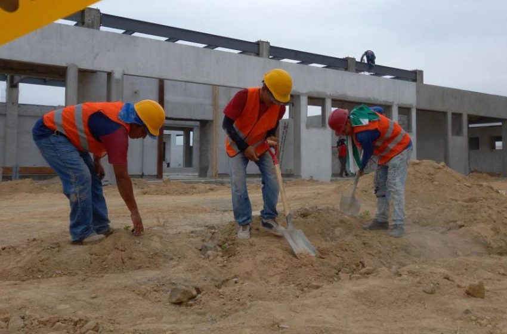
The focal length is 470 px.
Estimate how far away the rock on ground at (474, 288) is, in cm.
282.4
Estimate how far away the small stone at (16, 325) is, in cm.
230.3
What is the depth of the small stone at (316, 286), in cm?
305.5
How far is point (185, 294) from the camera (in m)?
2.754
